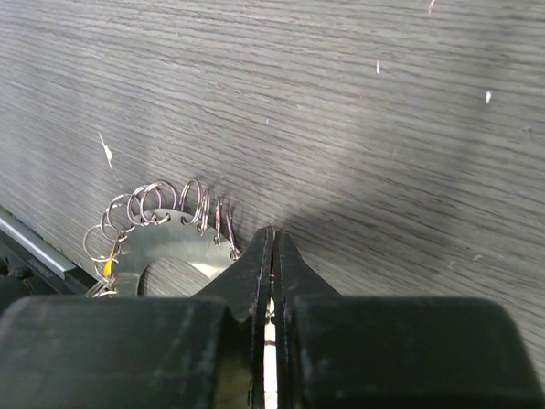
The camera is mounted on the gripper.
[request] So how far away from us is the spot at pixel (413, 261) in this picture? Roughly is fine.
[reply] 12 centimetres.
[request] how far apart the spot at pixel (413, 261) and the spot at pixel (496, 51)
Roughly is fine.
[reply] 7 centimetres.
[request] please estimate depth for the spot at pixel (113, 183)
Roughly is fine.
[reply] 22 centimetres.
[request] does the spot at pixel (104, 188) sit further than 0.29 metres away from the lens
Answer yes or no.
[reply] No.
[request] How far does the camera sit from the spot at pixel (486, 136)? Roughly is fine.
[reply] 10 centimetres.
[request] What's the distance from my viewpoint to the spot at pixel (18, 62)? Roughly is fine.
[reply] 25 centimetres.
